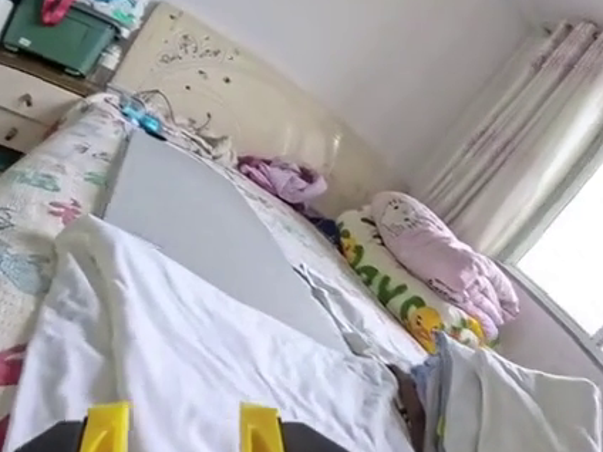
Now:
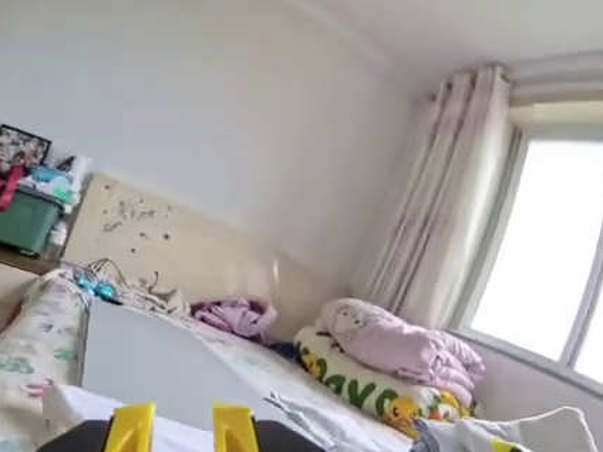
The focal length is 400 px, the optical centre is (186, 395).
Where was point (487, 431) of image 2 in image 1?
[503, 369]
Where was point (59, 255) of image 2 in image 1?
[107, 79]
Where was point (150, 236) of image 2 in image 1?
[209, 76]
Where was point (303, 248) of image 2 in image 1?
[370, 129]
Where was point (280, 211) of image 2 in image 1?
[356, 85]
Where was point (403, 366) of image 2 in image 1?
[439, 278]
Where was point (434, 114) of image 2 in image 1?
[545, 47]
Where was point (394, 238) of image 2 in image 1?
[467, 149]
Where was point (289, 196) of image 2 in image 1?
[369, 73]
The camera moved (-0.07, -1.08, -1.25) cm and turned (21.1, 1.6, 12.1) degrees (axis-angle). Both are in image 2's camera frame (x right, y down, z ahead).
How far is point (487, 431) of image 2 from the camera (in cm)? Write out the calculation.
Same point in image 1: (503, 369)
Lens distortion: too large to triangulate
Estimated depth ≈ 58.3 cm
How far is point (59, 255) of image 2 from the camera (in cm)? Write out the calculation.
Same point in image 1: (107, 79)
Lens distortion: too large to triangulate
Estimated depth ≈ 208.8 cm
